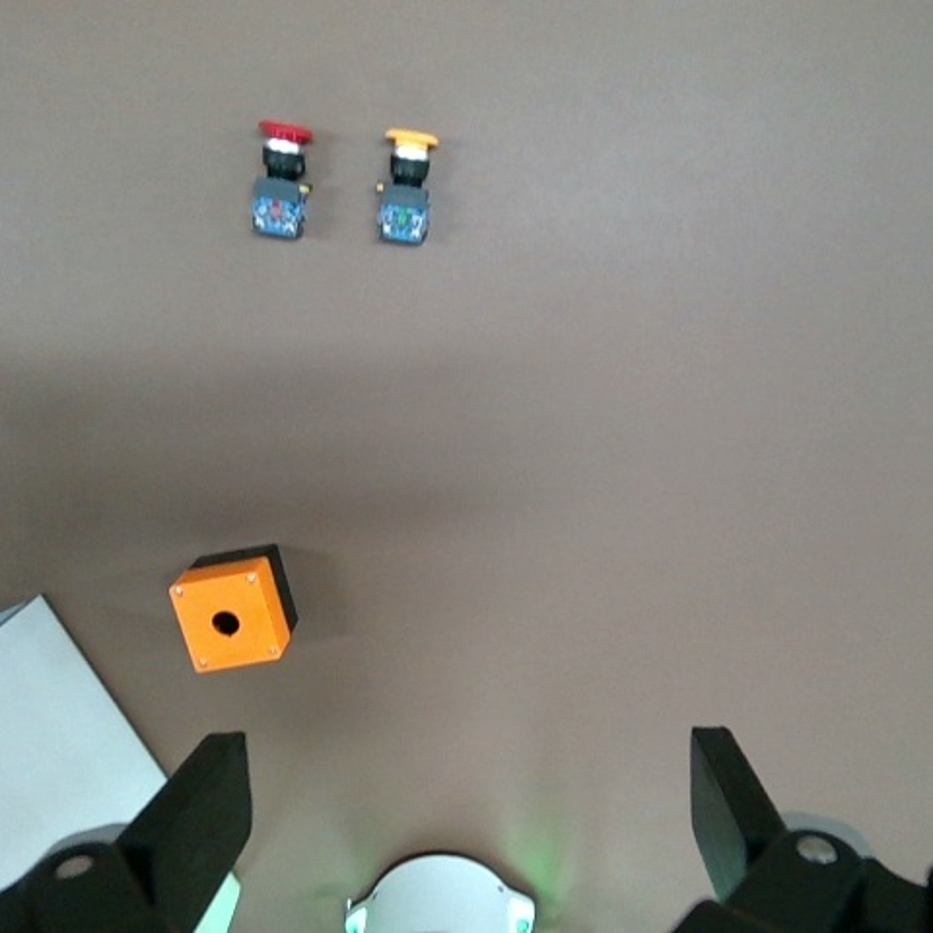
From this photo, how wide is the orange box?
Answer:
0.088 m
Camera distance of the orange box?
Answer:
It's roughly 0.588 m from the lens.
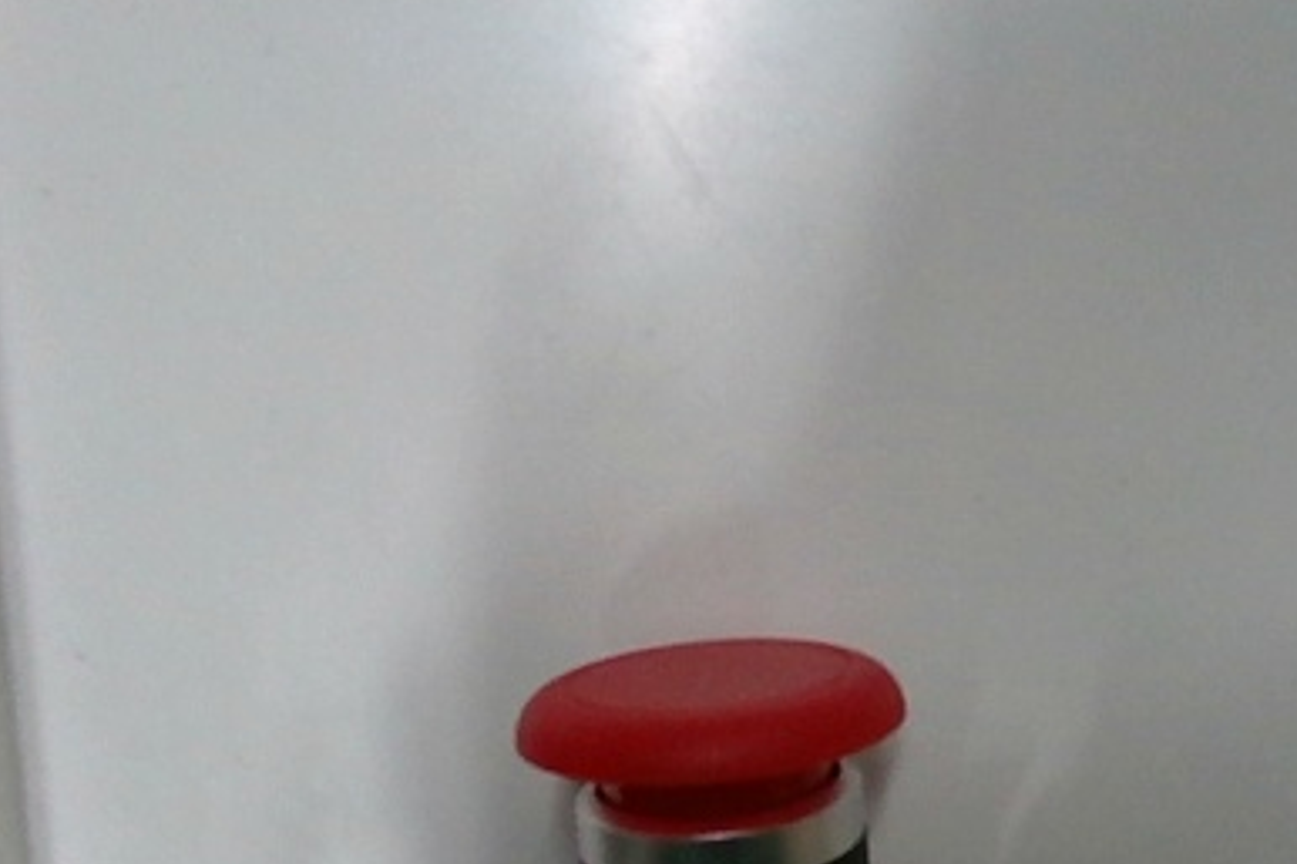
Camera distance of the red button located at (717, 731)?
Answer:
It's roughly 0.138 m from the lens.
